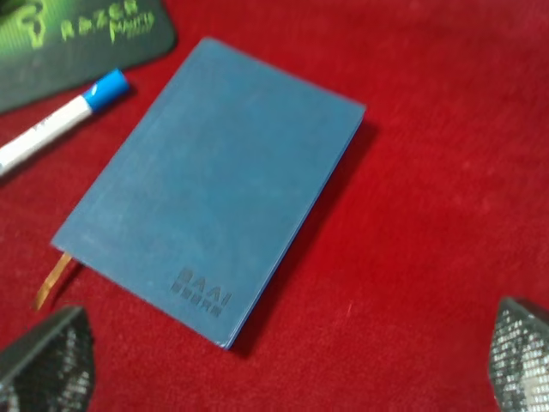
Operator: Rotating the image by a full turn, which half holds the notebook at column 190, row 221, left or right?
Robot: left
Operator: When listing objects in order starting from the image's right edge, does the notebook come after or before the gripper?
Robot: after
